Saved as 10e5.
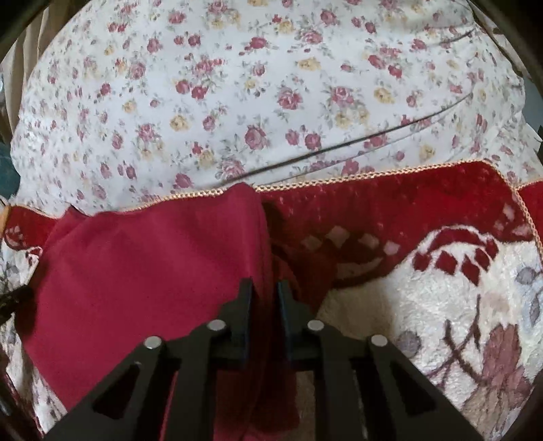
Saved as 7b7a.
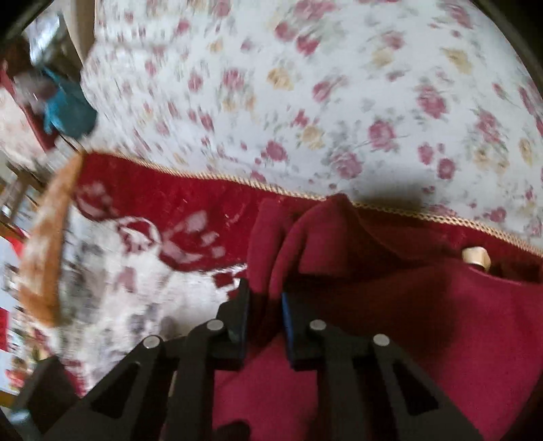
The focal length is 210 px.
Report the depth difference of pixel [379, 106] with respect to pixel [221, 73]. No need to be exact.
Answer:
approximately -0.05 m
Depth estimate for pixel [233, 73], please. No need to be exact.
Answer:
approximately 0.18 m
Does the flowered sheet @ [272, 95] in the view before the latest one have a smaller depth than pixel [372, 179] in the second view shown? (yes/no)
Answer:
no
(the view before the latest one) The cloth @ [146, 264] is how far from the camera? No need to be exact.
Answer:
approximately 0.15 m
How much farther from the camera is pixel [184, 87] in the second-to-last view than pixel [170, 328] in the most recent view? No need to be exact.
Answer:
0.03 m
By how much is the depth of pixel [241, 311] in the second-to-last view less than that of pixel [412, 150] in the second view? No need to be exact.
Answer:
0.05 m
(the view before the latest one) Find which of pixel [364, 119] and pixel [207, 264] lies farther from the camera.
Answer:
pixel [364, 119]
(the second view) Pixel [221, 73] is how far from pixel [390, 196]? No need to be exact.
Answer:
approximately 0.22 m
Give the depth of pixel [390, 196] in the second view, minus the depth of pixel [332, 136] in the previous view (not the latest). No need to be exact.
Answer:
-0.03 m
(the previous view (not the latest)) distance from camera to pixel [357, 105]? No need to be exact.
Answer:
approximately 0.19 m
